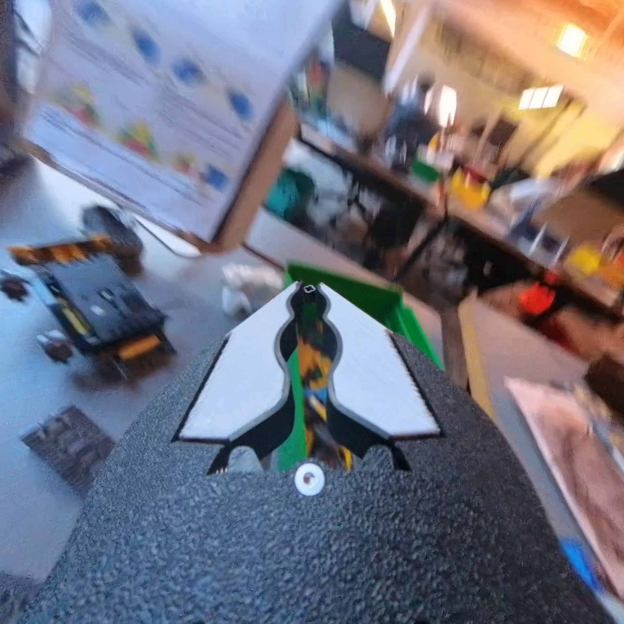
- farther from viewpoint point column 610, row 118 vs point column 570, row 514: point column 610, row 118
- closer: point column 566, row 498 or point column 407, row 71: point column 566, row 498
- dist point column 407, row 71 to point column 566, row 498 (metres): 5.84
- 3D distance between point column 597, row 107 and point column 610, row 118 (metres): 0.32
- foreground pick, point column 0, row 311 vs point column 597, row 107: point column 0, row 311
